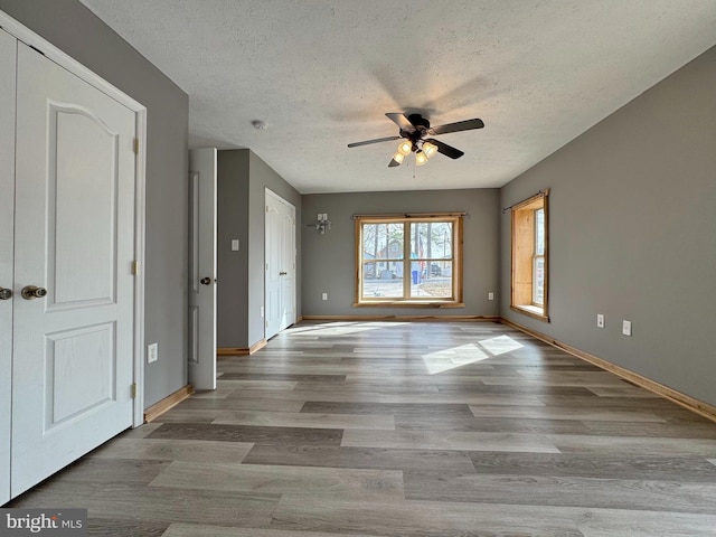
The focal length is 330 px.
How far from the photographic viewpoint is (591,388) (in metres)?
2.58

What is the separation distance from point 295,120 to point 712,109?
301 centimetres

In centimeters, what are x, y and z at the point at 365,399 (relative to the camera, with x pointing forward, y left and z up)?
(238, -5, -96)

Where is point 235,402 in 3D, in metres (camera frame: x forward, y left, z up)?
(2.36, 0.88, -0.96)

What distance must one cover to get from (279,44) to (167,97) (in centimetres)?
94

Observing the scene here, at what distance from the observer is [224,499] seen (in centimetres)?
136

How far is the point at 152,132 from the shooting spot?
2.15 meters

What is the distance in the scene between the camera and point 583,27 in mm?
1853

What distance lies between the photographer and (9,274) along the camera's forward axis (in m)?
1.32

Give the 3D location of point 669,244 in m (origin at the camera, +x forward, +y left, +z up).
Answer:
(2.39, -2.28, 0.18)

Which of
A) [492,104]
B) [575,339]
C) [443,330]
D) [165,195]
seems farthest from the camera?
[443,330]

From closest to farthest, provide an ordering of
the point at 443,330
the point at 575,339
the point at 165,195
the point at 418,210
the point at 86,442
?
the point at 86,442 < the point at 165,195 < the point at 575,339 < the point at 443,330 < the point at 418,210

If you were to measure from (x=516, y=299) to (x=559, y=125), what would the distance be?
281cm

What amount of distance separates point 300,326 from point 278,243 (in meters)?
1.52

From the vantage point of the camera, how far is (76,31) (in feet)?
5.38

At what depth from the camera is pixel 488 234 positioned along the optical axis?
585 cm

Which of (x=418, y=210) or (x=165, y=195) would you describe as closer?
(x=165, y=195)

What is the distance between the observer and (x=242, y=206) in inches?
148

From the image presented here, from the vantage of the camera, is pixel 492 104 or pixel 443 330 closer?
pixel 492 104

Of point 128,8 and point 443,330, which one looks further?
point 443,330

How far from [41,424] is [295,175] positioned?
13.2ft

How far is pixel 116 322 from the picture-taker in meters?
1.86

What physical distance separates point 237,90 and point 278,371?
241cm
